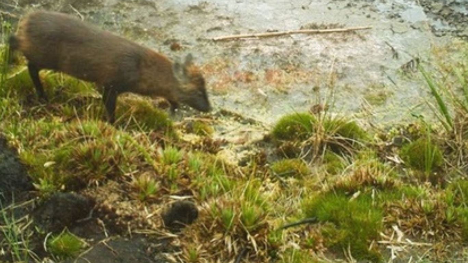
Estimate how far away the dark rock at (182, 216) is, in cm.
367.2
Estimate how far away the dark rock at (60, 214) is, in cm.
360.4
